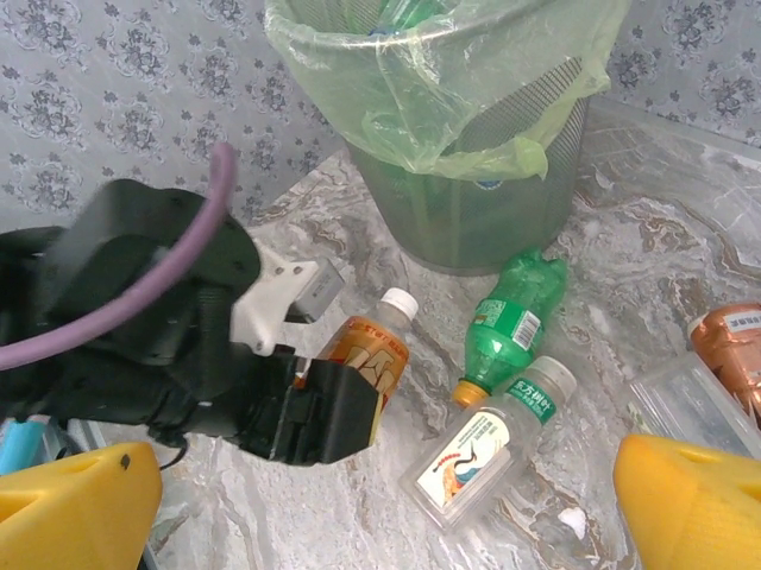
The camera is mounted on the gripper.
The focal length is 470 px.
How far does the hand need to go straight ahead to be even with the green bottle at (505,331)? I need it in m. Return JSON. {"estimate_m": 0.267}
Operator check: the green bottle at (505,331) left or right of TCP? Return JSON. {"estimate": "right"}
